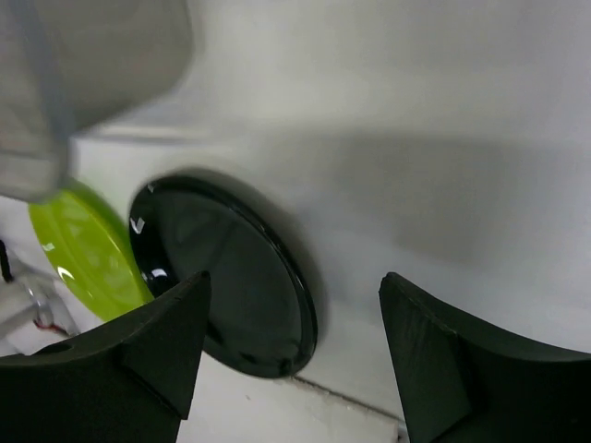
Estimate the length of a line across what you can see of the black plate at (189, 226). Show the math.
Physical size ≈ 14.6 cm
Edge pixels: (144, 187), (306, 364)
Size in the image = sqrt((306 - 144)^2 + (364 - 187)^2) = 240 px
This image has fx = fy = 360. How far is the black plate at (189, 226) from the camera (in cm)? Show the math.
Depth = focal length * physical size / size in the image = 360 * 14.6 / 240 = 21.9 cm
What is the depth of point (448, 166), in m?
0.131
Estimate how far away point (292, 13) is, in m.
0.134
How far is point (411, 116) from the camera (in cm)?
13.0
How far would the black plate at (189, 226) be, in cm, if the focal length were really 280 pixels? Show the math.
Depth = focal length * physical size / size in the image = 280 * 14.6 / 240 = 17.0 cm
